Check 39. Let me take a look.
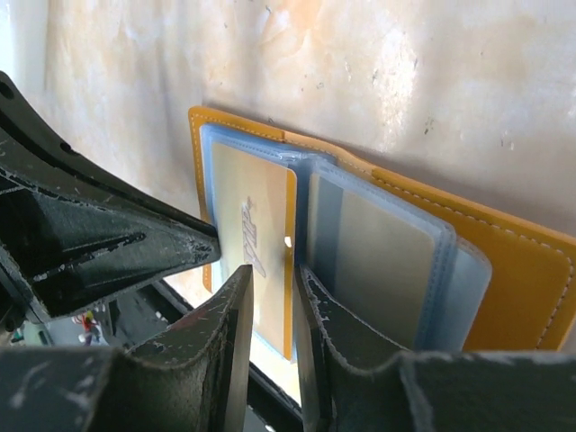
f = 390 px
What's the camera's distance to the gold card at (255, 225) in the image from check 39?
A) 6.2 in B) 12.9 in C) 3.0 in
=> A) 6.2 in
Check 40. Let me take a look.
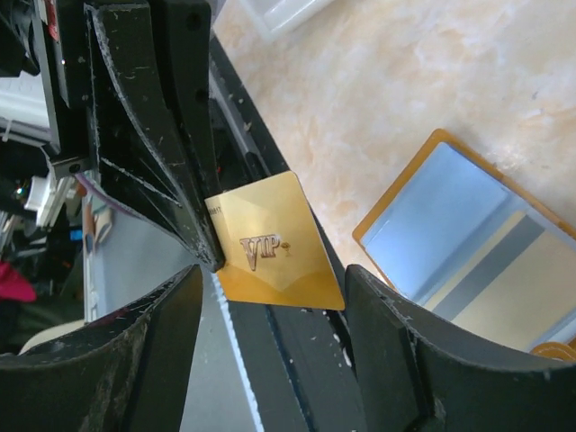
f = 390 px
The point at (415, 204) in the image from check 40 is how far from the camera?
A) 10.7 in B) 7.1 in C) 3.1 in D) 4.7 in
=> A) 10.7 in
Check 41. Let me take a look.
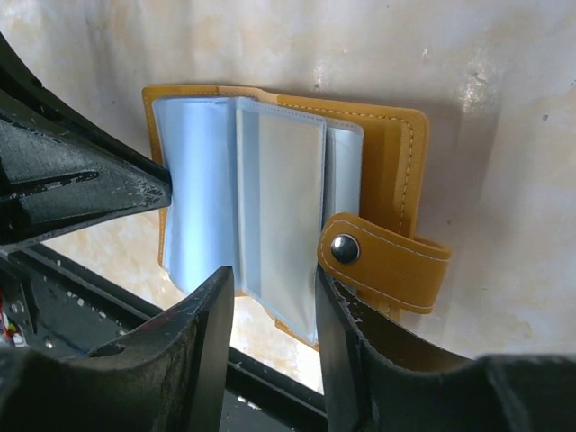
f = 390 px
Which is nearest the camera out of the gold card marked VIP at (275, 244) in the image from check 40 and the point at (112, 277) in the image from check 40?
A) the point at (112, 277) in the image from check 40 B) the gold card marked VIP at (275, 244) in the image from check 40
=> B) the gold card marked VIP at (275, 244) in the image from check 40
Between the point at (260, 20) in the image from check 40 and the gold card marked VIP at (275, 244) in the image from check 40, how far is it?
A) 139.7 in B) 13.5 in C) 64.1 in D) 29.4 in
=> B) 13.5 in
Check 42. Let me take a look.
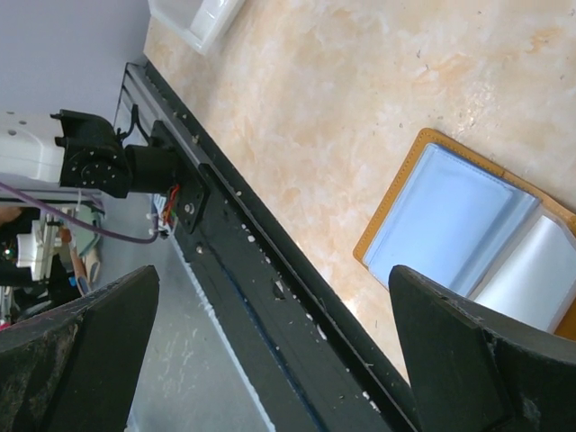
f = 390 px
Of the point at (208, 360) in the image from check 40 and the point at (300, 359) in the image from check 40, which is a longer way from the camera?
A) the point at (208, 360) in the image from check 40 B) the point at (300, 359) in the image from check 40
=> A) the point at (208, 360) in the image from check 40
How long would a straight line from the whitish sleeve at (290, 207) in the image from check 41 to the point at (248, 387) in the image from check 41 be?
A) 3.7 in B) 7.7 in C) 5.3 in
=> C) 5.3 in
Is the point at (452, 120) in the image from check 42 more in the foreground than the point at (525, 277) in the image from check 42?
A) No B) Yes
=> A) No
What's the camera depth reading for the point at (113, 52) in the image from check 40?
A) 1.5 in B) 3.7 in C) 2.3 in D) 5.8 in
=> D) 5.8 in
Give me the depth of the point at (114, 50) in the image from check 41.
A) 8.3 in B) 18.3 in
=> A) 8.3 in
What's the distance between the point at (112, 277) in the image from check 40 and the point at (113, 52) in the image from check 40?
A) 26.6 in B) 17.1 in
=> A) 26.6 in
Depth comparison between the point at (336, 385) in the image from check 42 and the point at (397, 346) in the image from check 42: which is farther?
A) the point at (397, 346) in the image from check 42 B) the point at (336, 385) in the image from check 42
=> B) the point at (336, 385) in the image from check 42
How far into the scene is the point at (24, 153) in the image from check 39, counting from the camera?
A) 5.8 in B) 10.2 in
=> A) 5.8 in
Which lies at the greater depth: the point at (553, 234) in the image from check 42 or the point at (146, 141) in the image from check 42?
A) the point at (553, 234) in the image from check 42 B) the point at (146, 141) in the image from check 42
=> B) the point at (146, 141) in the image from check 42
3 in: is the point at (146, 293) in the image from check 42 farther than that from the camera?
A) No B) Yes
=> B) Yes
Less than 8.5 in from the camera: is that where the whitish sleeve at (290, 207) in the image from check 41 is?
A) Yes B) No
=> A) Yes
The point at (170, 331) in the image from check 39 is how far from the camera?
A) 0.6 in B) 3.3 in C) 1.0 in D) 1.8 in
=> B) 3.3 in
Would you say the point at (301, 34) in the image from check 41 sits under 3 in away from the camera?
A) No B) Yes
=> A) No
